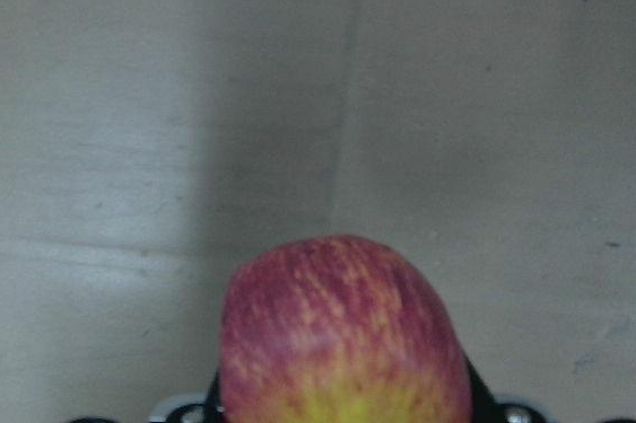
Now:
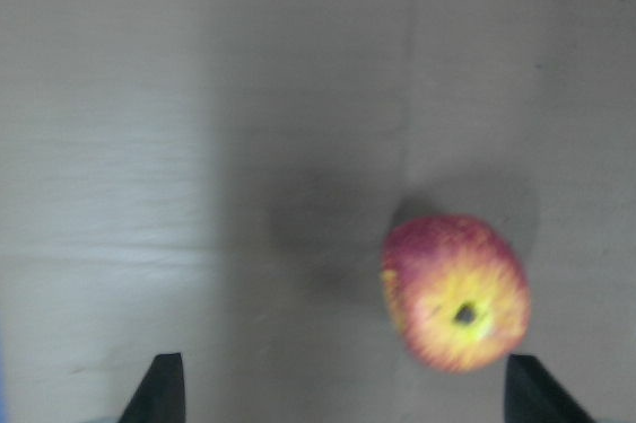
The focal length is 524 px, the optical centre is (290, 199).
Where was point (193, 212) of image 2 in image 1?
[100, 202]
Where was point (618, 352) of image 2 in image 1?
[551, 385]
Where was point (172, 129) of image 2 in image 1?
[79, 108]
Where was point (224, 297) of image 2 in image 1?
[130, 297]
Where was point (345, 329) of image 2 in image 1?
hidden
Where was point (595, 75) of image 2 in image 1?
[547, 83]
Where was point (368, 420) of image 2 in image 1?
out of view
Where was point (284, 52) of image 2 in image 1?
[207, 32]
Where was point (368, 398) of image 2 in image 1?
hidden
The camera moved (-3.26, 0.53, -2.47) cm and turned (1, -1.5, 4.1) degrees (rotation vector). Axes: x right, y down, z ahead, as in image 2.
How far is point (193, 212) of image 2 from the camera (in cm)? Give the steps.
Match in image 1: (100, 202)
Lens distortion: small
Without the rotation = (100, 202) rotated by (-1, 1.5, -4.1) degrees = (116, 224)
Parallax in x = 116 - 193 = -77 px
Pixels from centre = 116 - 290 = -174 px
Depth = (focal length * move right - pixels from centre * move ahead) / parallax = (524 * (-3.26) - (-174) * (-2.47)) / (-77) = (-1708.24 - 429.78) / (-77) = -2138.02 / (-77) = 27.8 cm
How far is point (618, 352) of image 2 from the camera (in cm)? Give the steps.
Match in image 1: (551, 385)
Lens distortion: small
Without the rotation = (551, 385) rotated by (-1, 1.5, -4.1) degrees = (583, 378)
Parallax in x = 583 - 618 = -35 px
Pixels from centre = 583 - 290 = 293 px
Depth = (focal length * move right - pixels from centre * move ahead) / parallax = (524 * (-3.26) - 293 * (-2.47)) / (-35) = (-1708.24 - (-723.71)) / (-35) = -984.53 / (-35) = 28.1 cm
